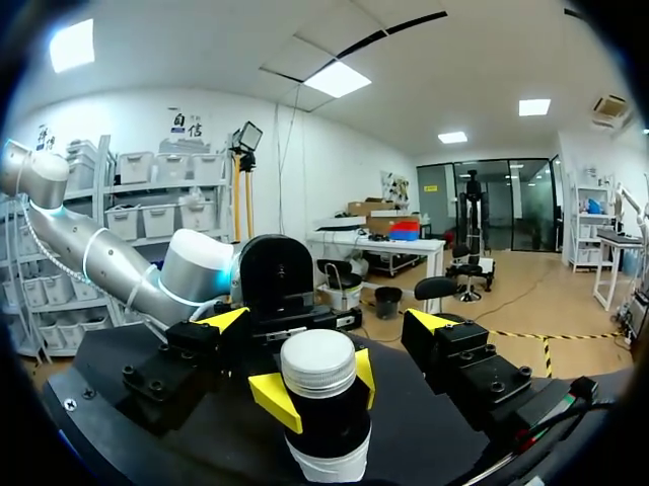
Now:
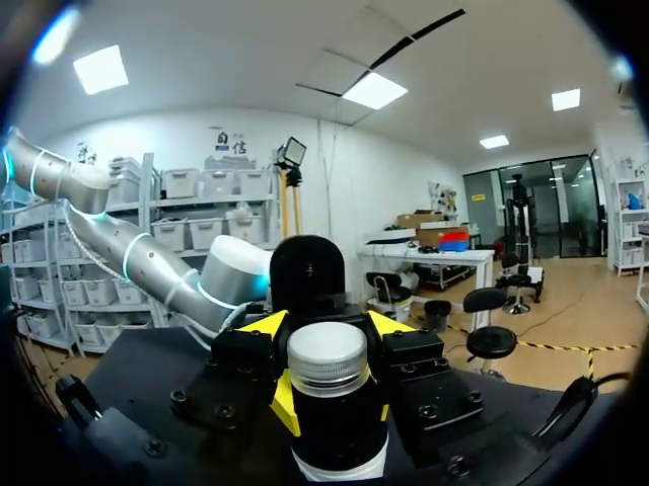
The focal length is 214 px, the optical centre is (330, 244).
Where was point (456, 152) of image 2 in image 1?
[412, 144]
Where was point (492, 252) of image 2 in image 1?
[443, 242]
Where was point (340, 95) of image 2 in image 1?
[302, 81]
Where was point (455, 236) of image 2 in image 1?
[406, 225]
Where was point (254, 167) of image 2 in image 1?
[208, 151]
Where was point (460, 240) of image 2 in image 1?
[411, 229]
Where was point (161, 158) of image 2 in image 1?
[117, 140]
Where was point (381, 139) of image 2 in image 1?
[338, 127]
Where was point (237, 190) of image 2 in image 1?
[191, 175]
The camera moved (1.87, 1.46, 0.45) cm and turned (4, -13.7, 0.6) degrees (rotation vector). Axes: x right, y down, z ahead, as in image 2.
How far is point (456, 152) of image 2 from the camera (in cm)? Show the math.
Same point in image 1: (412, 144)
Lens distortion: too large to triangulate
Depth ≈ 347.9 cm
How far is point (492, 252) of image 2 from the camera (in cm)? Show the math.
Same point in image 1: (443, 242)
Lens distortion: too large to triangulate
Depth ≈ 139.1 cm
